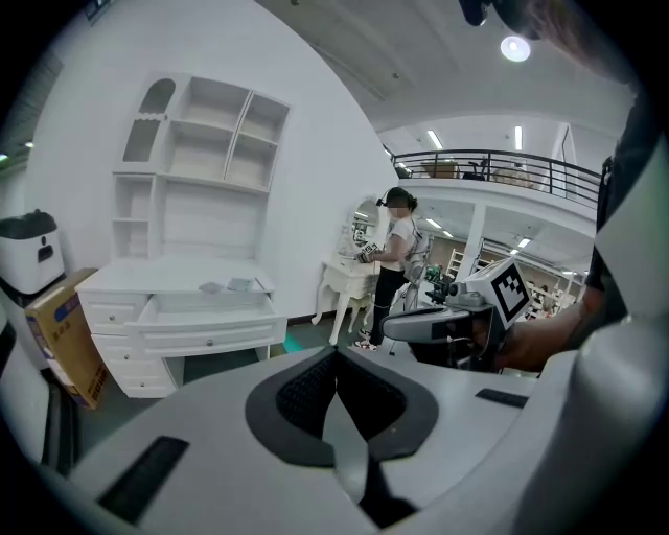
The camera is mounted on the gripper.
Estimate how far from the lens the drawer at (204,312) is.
Somewhere near 0.612m.

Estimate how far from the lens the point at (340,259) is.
Somewhere near 1.679m.

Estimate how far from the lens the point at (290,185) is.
Somewhere near 1.215m.

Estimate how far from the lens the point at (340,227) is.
Somewhere near 1.689m.

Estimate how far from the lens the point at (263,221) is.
Somewhere near 1.008m.

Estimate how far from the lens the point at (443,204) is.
Somewhere near 3.340m.

